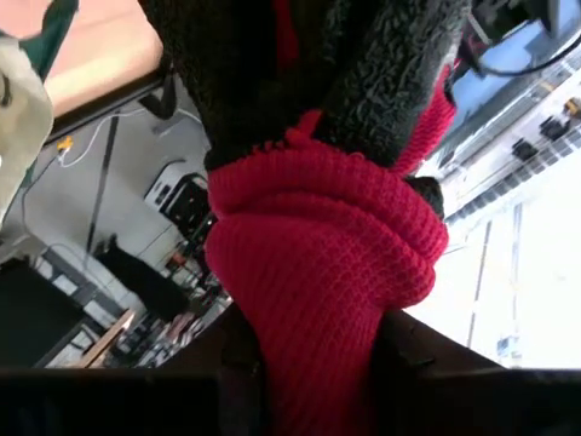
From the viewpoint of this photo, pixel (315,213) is 7 centimeters away.
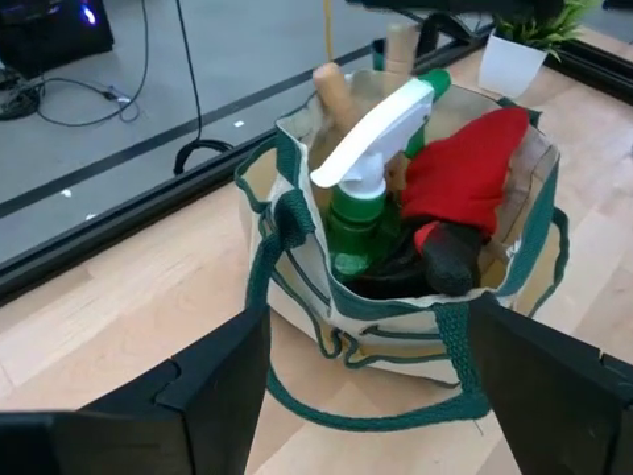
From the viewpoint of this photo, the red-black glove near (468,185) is 23 centimeters away.
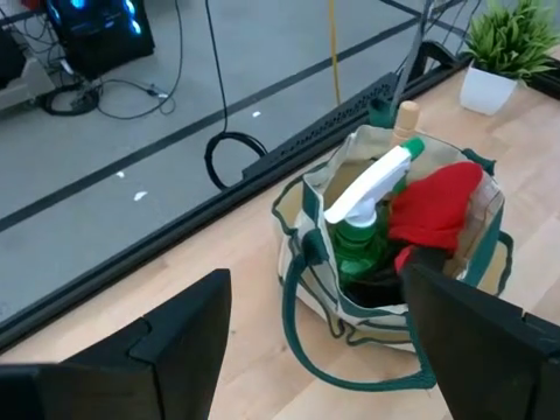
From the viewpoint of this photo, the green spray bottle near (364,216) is 30 centimeters away.
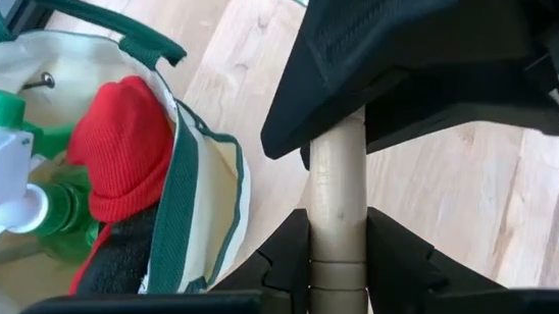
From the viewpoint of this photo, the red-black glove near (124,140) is 18 centimeters away.
